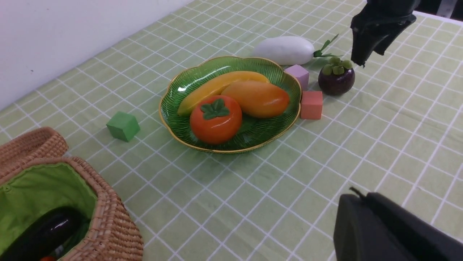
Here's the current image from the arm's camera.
From the camera's view, which side of the mangosteen should you push, right or left, to slide it away from the eggplant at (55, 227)?
Answer:
left
If a reach ended at the mangosteen instead of the mango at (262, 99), which way must the arm go to fix it, right or left?
Answer:
left
A puck slides from the eggplant horizontally toward the left border of the image. Will it go over the image's central vertical line?
Answer:
no
Raising the minimum range of a depth filter until one of the eggplant or the mangosteen is dropped, which goes first?
Answer:
the eggplant
